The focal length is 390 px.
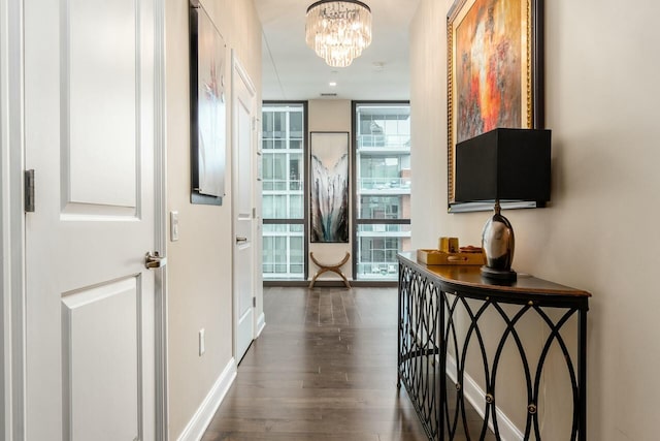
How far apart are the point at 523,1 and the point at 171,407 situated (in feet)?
7.26

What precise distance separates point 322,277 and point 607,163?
16.8 ft

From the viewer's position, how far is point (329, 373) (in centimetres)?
270

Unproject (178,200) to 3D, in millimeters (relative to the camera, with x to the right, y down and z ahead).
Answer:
(-663, -86, 1733)

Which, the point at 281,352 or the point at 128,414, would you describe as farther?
the point at 281,352

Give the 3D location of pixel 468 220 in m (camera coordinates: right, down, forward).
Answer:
(0.81, 0.00, 2.31)

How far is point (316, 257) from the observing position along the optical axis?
6.11 metres

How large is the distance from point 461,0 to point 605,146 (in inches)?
62.4

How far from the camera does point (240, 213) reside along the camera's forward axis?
3.05m

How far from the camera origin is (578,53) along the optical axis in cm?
131

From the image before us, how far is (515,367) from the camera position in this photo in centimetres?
174

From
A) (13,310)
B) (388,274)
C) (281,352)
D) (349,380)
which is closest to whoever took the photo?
(13,310)

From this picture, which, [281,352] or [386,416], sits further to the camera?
[281,352]

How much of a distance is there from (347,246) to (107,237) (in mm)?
5060

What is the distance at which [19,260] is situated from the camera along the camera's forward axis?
0.81m

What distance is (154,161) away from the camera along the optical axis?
1476 mm

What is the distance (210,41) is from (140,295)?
56.3 inches

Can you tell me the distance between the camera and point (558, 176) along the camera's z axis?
1410 mm

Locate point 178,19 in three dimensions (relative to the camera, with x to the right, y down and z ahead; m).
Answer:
(-0.67, -0.89, 1.74)

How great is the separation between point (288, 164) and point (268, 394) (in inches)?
171

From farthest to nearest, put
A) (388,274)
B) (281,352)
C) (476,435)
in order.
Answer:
1. (388,274)
2. (281,352)
3. (476,435)

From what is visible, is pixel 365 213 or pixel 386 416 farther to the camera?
pixel 365 213

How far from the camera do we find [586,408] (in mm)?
1248
